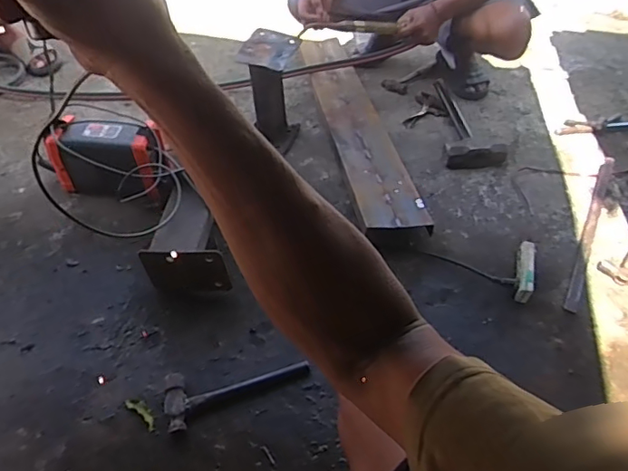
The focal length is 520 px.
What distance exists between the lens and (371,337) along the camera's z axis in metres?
0.341

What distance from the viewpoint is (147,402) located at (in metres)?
0.938

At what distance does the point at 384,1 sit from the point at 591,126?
2.204 ft

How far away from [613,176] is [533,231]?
0.247 m

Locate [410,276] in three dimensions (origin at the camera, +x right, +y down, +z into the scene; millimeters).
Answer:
(198, 84, 1061)

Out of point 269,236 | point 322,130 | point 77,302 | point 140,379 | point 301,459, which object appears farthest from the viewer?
point 322,130

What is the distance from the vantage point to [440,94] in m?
1.542

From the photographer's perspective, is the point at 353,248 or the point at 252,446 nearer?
the point at 353,248

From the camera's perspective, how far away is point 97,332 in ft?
3.383

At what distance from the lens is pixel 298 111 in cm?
152.1

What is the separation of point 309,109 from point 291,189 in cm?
126.5

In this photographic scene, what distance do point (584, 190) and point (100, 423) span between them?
1101 mm

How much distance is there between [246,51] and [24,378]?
33.35 inches

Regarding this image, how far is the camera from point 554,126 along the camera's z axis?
1430 mm

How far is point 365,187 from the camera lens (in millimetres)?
1168

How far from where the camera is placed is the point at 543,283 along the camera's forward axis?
1.022m

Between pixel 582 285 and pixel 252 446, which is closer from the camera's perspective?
pixel 252 446

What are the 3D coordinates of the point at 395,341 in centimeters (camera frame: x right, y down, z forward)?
(5.3, 6.9, 33.9)

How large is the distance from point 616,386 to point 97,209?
1134 mm

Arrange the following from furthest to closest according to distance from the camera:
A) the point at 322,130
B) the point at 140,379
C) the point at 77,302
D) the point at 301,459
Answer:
the point at 322,130, the point at 77,302, the point at 140,379, the point at 301,459

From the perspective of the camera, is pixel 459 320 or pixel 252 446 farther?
pixel 459 320

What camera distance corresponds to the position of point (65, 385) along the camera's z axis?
965 millimetres

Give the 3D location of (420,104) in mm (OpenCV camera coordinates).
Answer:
(316, -387, 1536)
